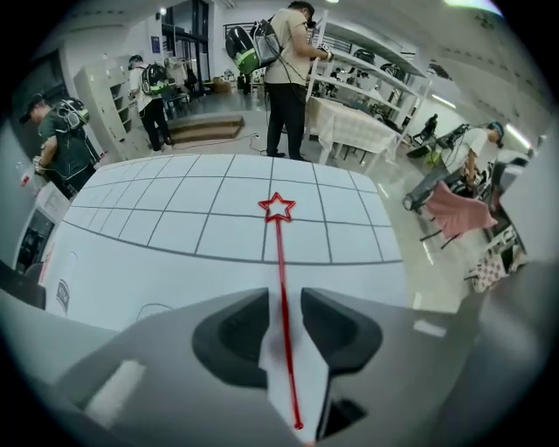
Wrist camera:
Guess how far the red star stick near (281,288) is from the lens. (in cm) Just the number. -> 11
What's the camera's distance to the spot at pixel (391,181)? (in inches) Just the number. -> 70
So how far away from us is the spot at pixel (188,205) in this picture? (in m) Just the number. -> 0.15
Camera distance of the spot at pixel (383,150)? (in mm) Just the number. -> 893
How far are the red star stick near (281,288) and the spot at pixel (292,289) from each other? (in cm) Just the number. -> 1
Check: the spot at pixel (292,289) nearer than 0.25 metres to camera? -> yep
